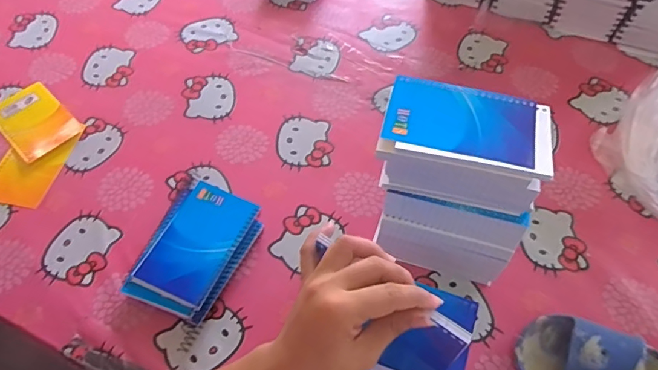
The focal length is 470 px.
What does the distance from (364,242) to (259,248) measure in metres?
0.218

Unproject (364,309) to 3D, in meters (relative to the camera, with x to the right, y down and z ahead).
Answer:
(0.023, 0.081, 0.308)

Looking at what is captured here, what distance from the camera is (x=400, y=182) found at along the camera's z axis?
1.453ft

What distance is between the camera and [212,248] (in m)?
0.515

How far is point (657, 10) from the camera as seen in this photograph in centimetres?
66.1

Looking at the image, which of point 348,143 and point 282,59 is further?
point 282,59

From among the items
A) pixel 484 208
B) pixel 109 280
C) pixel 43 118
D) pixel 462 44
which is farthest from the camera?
pixel 462 44

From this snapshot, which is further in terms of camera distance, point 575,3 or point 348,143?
point 575,3

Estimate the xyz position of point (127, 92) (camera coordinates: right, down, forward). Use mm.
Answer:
(-286, -132, 671)

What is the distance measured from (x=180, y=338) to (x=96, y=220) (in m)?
0.188

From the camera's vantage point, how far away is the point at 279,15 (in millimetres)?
766

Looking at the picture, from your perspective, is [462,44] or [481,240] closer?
[481,240]

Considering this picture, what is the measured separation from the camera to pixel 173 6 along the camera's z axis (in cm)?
76.8

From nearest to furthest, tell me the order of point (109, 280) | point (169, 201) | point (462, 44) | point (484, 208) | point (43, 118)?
point (484, 208) < point (109, 280) < point (169, 201) < point (43, 118) < point (462, 44)

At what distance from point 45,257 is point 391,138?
410 mm

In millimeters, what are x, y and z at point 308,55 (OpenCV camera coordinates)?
(-31, -194, 709)

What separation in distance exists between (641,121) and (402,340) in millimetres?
395

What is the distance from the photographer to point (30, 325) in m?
0.491

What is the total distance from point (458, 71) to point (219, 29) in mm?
371

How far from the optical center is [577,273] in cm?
52.3

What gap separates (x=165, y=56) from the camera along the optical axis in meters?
0.707

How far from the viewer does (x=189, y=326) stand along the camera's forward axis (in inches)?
18.91

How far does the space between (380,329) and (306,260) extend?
7.9cm
